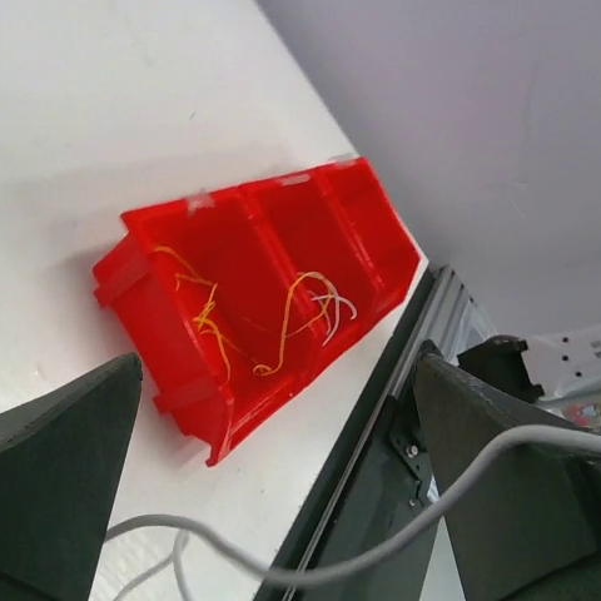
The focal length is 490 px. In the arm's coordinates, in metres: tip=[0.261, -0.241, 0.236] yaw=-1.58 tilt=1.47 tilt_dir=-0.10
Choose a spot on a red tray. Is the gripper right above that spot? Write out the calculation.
Red tray: at (326, 219)
Spot straight below the gripper: (24, 480)
Gap right in the image ~ 0.196 m
Gap up in the image ~ 0.272 m
Image right, in the arm's axes = (cos(yaw), sin(yaw)) = (cos(-1.58), sin(-1.58)) = (-0.009, -1.000)
Image up, in the arm's axes = (-sin(yaw), cos(yaw)) = (1.000, -0.009)
Move = gap right * image right + gap up * image up = 0.196 * (-0.009, -1.000) + 0.272 * (1.000, -0.009) = (0.270, -0.198) m
Goal = tip + move = (0.261, -0.241) + (0.270, -0.198) = (0.531, -0.439) m
Length of the move = sqrt(0.270**2 + (-0.198)**2) = 0.335 m
Lined up (within 0.02 m)? 0.335 >= 0.02, so no
